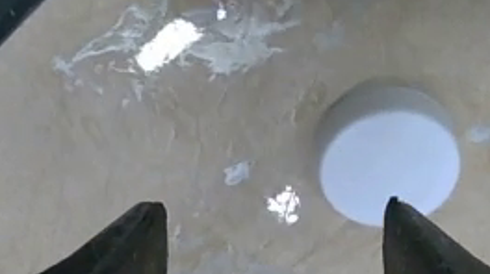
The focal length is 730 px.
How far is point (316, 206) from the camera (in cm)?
21.8
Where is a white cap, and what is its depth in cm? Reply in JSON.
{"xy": [388, 152], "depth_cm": 20.1}
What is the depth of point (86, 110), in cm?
20.1
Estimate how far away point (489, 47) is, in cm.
19.2
